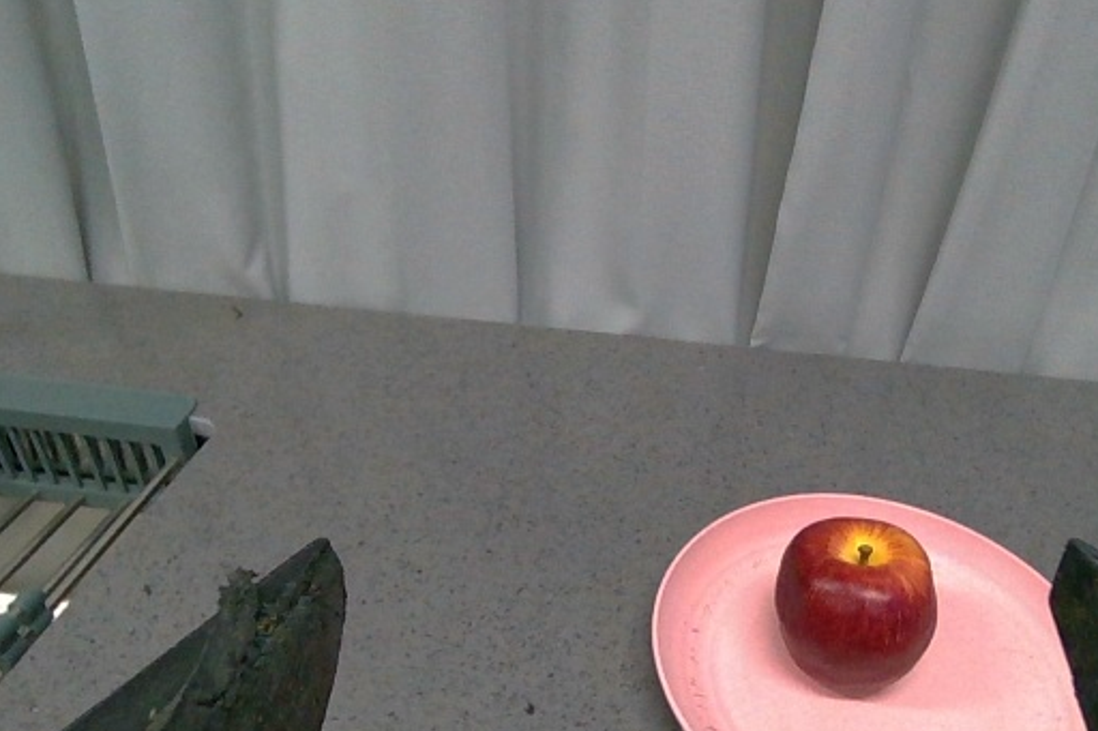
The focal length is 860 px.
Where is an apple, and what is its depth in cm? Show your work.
Position in the image: (854, 582)
Edge pixels: (855, 517), (855, 693)
Span in pixels = 693 − 517 = 176 px
Real span ≈ 8.4 cm
Distance = focal length × real span ÷ span in pixels = 860 × 8.4 ÷ 176 = 41.0 cm
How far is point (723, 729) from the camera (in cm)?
40.1
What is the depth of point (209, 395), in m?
0.65
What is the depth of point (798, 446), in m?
0.62
